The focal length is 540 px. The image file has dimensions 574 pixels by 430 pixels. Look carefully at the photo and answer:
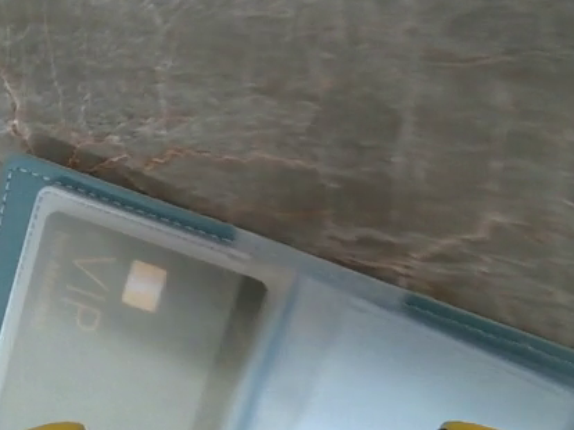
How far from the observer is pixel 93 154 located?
133 mm

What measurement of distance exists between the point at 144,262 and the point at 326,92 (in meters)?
0.057

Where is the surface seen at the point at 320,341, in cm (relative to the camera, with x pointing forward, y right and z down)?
(12.3, 0.8, 2.9)

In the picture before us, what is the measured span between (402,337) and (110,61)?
0.094m

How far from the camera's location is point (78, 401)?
128 mm

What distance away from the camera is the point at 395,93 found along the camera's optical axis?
125 millimetres

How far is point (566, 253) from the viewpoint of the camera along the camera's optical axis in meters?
0.125

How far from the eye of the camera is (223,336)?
124 mm

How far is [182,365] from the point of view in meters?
0.125

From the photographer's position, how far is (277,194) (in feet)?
0.425

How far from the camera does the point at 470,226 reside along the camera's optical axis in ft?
0.415

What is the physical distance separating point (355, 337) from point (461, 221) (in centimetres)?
3.6

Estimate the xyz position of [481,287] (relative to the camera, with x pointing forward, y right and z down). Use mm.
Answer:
(128, 45, 17)

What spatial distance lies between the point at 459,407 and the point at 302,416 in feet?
0.118

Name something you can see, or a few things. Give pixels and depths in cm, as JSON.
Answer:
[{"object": "grey credit card", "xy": [124, 372], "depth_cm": 12.6}, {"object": "grey marbled table", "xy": [394, 39], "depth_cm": 12.4}]
